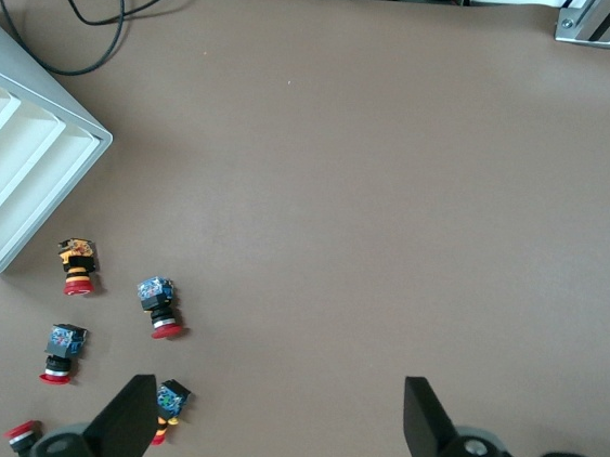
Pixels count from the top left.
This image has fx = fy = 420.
Question: camera to the surface at 453,402 distance pls
Answer: 47.9 centimetres

Question: If you measured straight from the surface at 42,331 to the surface at 358,21 with a ruler, what would you get?
Answer: 62.9 centimetres

Question: Work out how far the surface at 2,256 is from the camera's viewpoint.
Answer: 61.9 centimetres

Question: At what distance from the camera does the surface at 435,25 appear?
Answer: 54.4 centimetres

Question: From where this photo was taken, how far away is the surface at 42,331?
Answer: 61.1 centimetres

Question: For this image, is the surface at 273,182 less than 23 centimetres away from the camera? Yes or no?
Answer: no

Question: I want to know how far the surface at 358,21 is from the camera.
Answer: 56.7 centimetres

